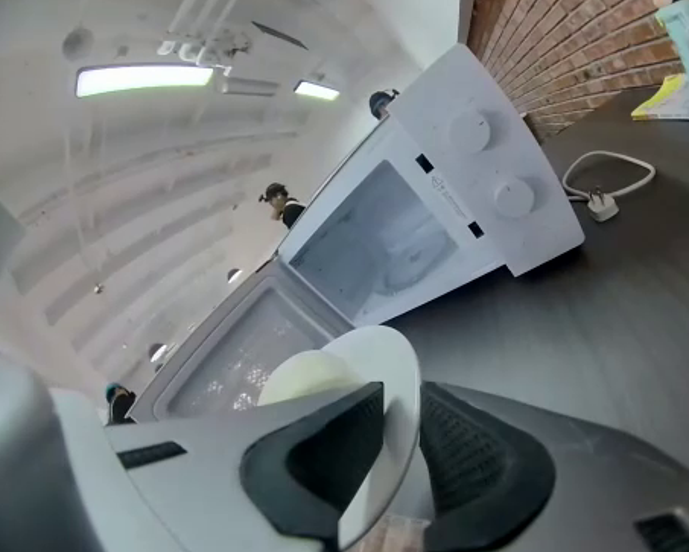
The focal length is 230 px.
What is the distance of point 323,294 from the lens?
47.0 centimetres

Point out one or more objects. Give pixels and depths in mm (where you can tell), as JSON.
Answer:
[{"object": "plate", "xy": [400, 409]}, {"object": "food", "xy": [312, 376], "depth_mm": 141}]

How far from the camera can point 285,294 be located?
43.4 centimetres

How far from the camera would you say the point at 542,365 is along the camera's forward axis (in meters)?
0.145

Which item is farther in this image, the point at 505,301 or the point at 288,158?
the point at 288,158

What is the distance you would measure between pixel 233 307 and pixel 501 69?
1947 mm

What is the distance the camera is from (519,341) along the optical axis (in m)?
0.182

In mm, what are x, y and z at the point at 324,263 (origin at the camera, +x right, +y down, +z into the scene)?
(-45, -27, 523)

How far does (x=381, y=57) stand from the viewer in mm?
3219

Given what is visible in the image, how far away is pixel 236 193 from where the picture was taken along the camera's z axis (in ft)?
16.061

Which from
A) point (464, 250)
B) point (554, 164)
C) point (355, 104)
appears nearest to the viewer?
point (464, 250)

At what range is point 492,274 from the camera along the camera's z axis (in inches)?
11.30

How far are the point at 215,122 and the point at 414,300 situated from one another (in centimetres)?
387.3

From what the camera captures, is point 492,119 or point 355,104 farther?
point 355,104

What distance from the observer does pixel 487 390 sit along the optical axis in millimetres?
177

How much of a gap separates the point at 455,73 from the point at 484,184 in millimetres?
108

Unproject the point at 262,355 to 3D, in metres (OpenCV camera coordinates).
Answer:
(-0.143, 0.133, 0.387)

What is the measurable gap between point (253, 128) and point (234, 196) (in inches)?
66.44
